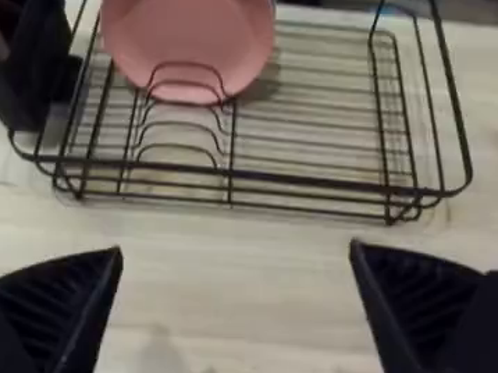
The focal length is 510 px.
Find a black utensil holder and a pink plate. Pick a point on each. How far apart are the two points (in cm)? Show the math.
Black utensil holder: pixel (17, 82), depth ≈ 45.0 cm
Pink plate: pixel (187, 11), depth ≈ 52.2 cm
Difference in the image plane ≈ 17.0 cm
Depth difference = 52.2 − 45.0 = 7.2 cm
Total distance = √(difference in the image plane² + depth difference²) = √(17.0² + 7.2²) = 18.5 cm
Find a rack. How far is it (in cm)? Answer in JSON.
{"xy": [328, 144], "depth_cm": 56.6}
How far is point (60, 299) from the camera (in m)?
0.159
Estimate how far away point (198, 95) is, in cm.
57.0
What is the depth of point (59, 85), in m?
0.531
